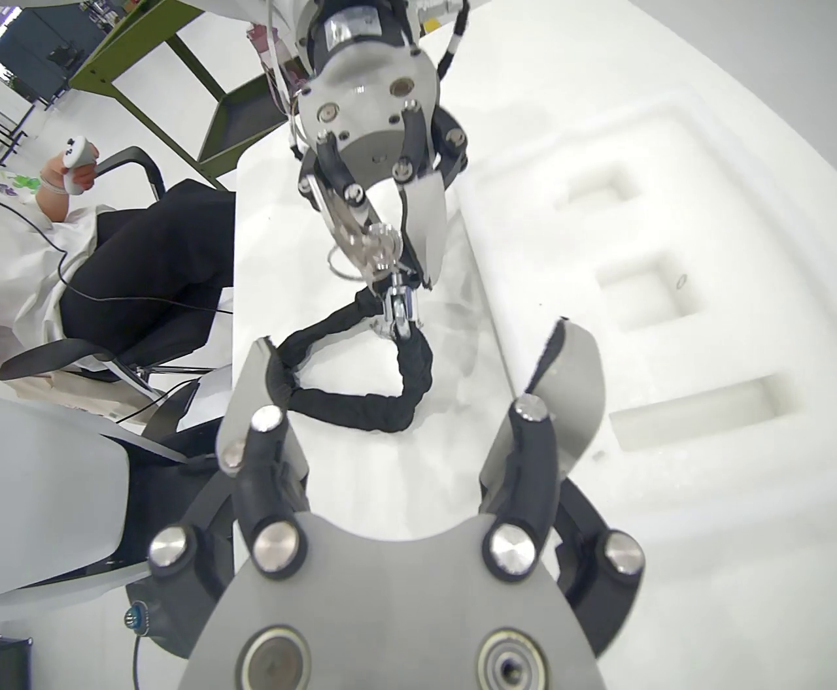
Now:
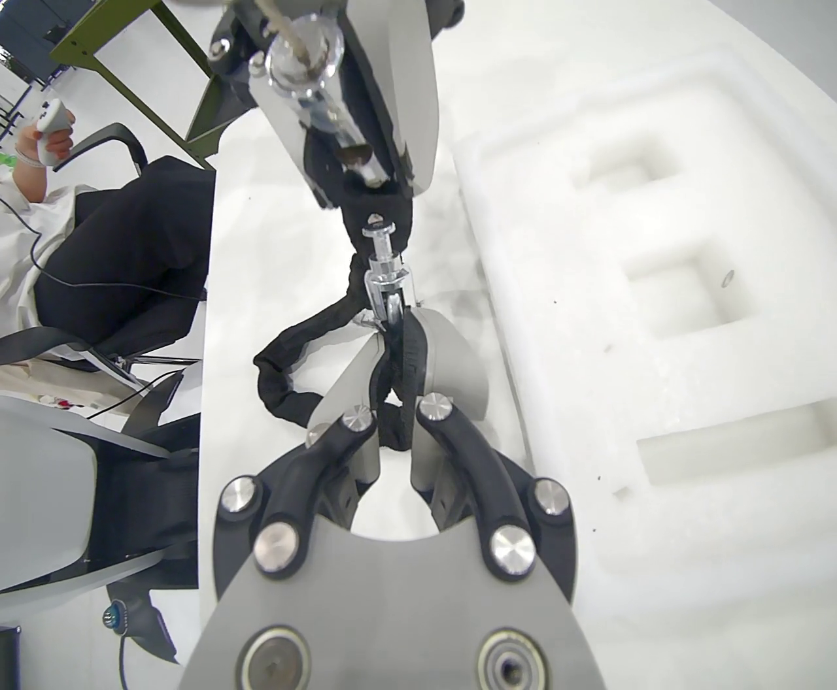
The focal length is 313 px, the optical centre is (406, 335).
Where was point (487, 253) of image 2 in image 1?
[483, 265]
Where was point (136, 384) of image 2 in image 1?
[153, 393]
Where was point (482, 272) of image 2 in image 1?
[479, 281]
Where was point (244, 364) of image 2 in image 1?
hidden
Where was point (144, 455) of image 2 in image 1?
[165, 460]
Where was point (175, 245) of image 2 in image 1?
[196, 261]
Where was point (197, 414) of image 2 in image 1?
[217, 419]
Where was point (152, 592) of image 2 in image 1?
hidden
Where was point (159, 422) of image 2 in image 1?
[177, 428]
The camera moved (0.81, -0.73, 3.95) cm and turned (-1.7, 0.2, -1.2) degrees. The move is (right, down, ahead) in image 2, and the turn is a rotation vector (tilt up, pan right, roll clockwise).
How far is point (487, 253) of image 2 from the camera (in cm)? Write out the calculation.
Match in image 1: (483, 265)
Lens distortion: small
Without the rotation = (483, 265) rotated by (1.7, -0.2, 1.2) degrees = (484, 257)
Parallax in y = 257 − 253 = 4 px, too small to triangulate
Estimated depth ≈ 20.2 cm
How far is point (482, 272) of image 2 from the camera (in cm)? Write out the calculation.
Match in image 1: (479, 281)
Lens distortion: small
Without the rotation = (479, 281) rotated by (1.7, -0.2, 1.2) degrees = (479, 273)
Parallax in x = 479 − 482 = -3 px, too small to triangulate
Estimated depth ≈ 24.6 cm
